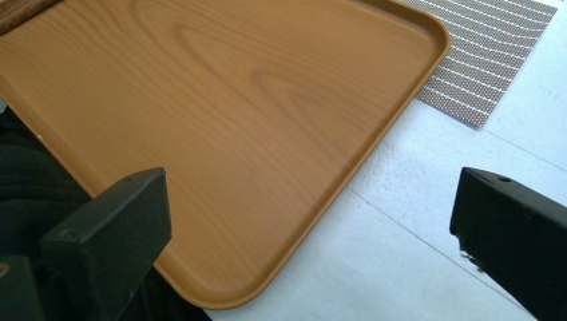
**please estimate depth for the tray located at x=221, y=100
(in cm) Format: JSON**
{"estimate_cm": 22.1}

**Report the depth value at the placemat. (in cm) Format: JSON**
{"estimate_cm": 22.5}

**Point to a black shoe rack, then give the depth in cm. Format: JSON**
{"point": null, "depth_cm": null}

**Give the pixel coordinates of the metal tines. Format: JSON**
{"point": null}

